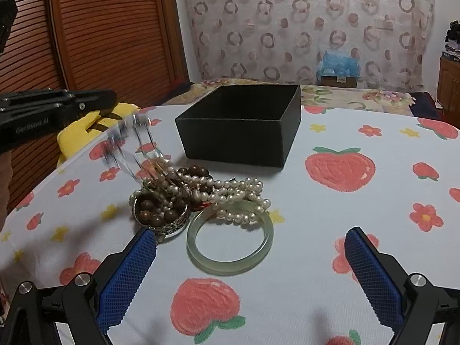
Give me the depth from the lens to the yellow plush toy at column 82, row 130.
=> 0.602 meters
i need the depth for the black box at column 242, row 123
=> 0.239 meters
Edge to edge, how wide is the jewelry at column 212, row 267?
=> 0.073 meters
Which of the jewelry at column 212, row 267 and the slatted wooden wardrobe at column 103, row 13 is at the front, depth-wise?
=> The jewelry
